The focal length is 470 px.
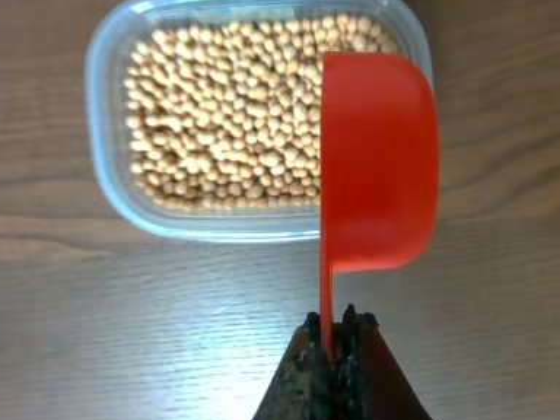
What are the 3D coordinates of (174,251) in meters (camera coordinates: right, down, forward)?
(-0.067, 0.026, 0.311)

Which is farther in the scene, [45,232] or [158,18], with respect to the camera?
[45,232]

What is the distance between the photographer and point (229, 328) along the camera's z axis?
0.317 meters

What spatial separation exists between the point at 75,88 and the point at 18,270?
0.409 feet

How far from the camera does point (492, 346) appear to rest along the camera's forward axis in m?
0.301

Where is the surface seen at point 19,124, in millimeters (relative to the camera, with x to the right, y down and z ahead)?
(-161, -54, 306)

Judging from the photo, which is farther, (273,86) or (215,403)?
(215,403)

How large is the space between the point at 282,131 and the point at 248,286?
116mm

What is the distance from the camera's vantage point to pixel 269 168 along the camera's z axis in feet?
0.803

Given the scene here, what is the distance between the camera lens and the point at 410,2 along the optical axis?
10.63 inches

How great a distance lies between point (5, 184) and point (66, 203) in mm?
41

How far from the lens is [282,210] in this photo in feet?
0.792

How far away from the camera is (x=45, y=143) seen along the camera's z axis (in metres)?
0.307

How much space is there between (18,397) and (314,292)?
21.4 cm

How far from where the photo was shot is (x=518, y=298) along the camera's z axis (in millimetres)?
294

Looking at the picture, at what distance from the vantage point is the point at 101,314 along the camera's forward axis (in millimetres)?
324

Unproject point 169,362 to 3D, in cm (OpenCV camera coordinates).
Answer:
(-7.2, 10.0, 32.5)

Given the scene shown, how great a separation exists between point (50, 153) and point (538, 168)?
0.305 m

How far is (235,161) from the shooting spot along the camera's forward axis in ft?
0.802

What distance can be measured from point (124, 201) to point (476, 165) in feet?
0.664

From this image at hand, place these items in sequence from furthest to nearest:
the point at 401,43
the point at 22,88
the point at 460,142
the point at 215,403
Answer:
the point at 215,403 → the point at 22,88 → the point at 460,142 → the point at 401,43

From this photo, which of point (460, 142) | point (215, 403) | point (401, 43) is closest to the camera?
point (401, 43)

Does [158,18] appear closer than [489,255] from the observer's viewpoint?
Yes
